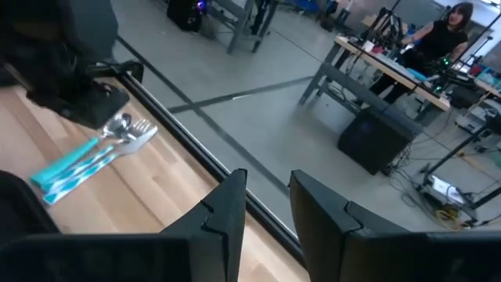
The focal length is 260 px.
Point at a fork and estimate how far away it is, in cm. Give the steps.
Location: (139, 128)
Endpoints: (46, 191), (149, 121)
Apparent size = √((149 − 46)² + (191 − 121)²) = 125 px
Physical size ≈ 21.8 cm
Depth = focal length × physical size ÷ apparent size = 260 × 21.8 ÷ 125 = 45.3 cm
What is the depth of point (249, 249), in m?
0.40
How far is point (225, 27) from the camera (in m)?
3.52
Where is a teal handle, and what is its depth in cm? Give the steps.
Location: (48, 173)
Endpoints: (35, 182), (97, 143)
Apparent size = √((97 − 35)² + (182 − 143)²) = 73 px
Physical size ≈ 10.5 cm
Depth = focal length × physical size ÷ apparent size = 260 × 10.5 ÷ 73 = 37.4 cm
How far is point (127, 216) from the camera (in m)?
0.36
